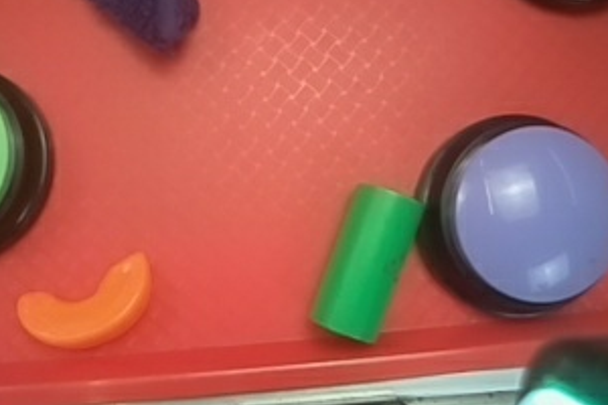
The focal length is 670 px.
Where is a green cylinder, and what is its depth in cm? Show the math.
Location: (365, 262)
Endpoints: (340, 334), (394, 190)
Apparent size = √((394 − 340)² + (334 − 190)²) = 154 px
Actual size ≈ 6.2 cm
Distance from the camera = focal length × actual size ÷ apparent size = 670 × 6.2 ÷ 154 = 27.0 cm
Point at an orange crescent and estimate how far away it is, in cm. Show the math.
Location: (86, 306)
Endpoints: (27, 332), (150, 287)
Apparent size = √((150 − 27)² + (332 − 287)²) = 131 px
Actual size ≈ 5.6 cm
Distance from the camera = focal length × actual size ÷ apparent size = 670 × 5.6 ÷ 131 = 28.6 cm
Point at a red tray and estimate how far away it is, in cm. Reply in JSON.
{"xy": [266, 322], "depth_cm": 29.3}
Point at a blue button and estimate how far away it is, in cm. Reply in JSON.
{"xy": [532, 209], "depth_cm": 26.5}
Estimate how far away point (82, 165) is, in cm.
29.8
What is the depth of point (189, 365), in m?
0.282
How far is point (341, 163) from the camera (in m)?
0.300
